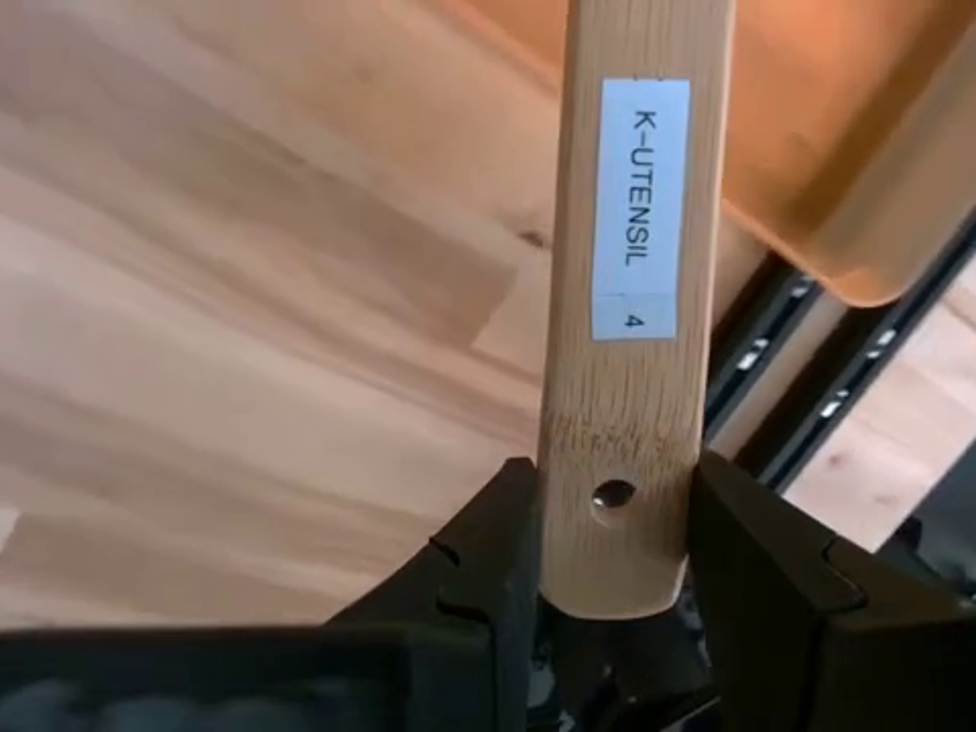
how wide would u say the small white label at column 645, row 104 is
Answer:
12 mm
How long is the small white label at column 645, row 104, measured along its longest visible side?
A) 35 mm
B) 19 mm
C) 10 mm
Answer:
A)
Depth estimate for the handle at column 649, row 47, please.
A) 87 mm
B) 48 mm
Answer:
A)
